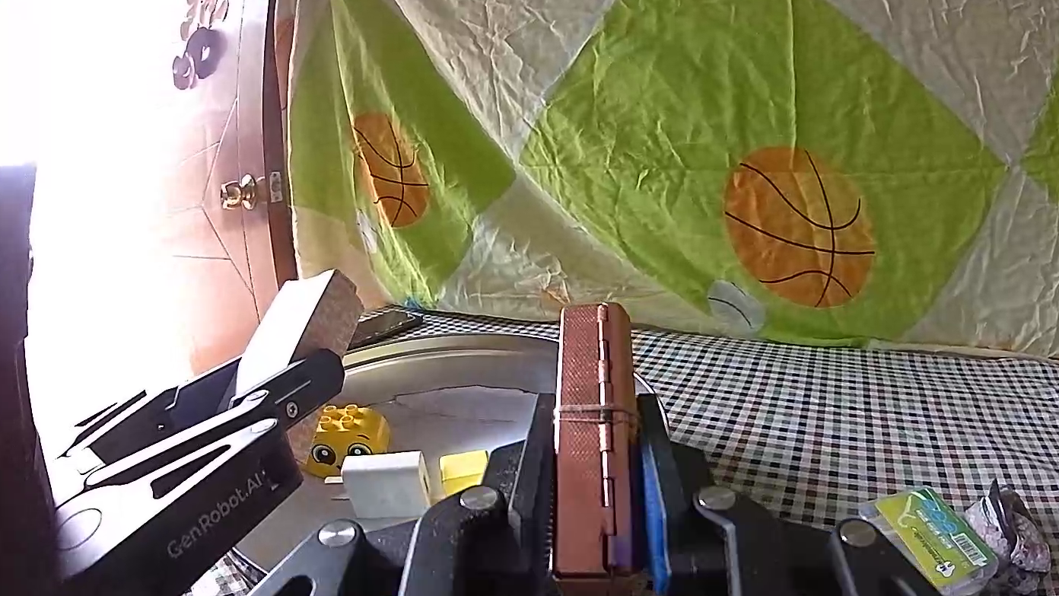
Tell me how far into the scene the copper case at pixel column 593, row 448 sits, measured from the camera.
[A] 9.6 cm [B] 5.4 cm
A
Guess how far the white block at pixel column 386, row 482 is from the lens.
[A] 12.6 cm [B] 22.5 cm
B
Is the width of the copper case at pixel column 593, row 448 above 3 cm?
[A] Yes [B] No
B
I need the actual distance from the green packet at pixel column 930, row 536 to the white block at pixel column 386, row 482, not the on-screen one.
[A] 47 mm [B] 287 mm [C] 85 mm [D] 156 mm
B
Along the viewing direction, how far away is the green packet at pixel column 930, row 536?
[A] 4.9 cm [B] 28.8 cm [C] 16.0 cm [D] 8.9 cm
C
